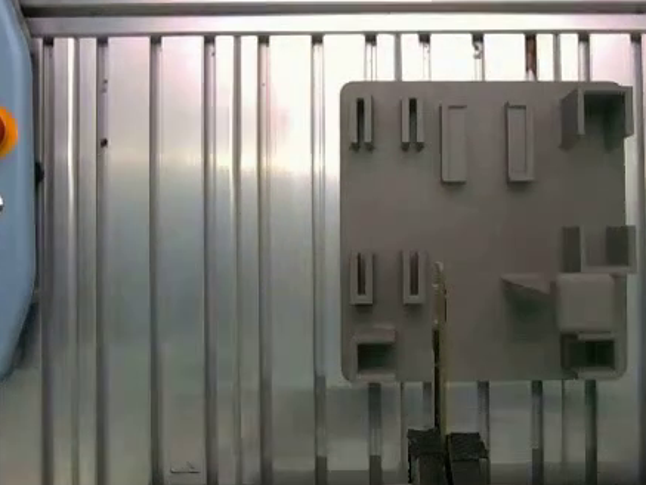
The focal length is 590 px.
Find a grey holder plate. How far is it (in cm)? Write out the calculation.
Position in the image: (488, 179)
Edges: (487, 83), (487, 379)
Size in pixels = 379 - 83 = 296 px
True size ≈ 21.5 cm
Distance from the camera = focal length × true size / size in pixels = 590 × 21.5 / 296 = 42.9 cm
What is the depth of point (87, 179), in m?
0.43
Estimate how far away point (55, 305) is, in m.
0.42
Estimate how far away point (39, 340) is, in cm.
42.3
